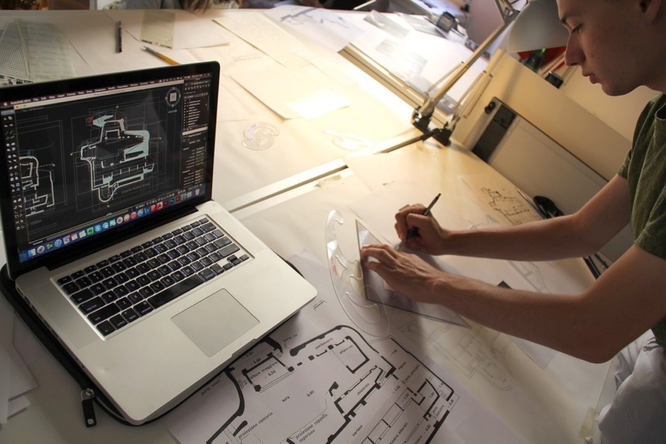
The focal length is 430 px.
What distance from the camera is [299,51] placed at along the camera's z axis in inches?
60.7

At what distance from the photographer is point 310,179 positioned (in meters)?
1.06

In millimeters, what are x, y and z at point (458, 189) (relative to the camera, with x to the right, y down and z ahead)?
(363, -96, 1250)

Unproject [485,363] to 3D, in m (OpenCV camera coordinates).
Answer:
(0.28, 0.26, 0.79)

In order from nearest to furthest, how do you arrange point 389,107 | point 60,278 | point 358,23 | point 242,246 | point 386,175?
point 60,278, point 242,246, point 386,175, point 389,107, point 358,23

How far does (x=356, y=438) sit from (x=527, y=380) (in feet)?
1.23

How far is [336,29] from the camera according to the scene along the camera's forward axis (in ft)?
5.74

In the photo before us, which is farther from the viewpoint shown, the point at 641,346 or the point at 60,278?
the point at 641,346

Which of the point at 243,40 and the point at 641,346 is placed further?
the point at 243,40

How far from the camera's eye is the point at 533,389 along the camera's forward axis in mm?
778

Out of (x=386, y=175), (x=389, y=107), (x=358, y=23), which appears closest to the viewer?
(x=386, y=175)

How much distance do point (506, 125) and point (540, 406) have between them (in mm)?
907

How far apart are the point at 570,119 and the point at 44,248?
1.30 meters

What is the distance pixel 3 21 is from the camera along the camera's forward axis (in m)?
1.10

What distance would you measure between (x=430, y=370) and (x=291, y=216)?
0.41 m

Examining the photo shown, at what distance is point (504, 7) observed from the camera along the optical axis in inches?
48.3

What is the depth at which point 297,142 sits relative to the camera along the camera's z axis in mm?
1159

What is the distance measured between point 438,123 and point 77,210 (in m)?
1.20

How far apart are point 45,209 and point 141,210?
136 mm

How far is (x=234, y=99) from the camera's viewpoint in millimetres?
1208

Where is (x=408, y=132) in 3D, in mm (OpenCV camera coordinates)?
(244, -291, 1397)

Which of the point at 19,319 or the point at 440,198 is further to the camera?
the point at 440,198

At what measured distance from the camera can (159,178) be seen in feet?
2.18
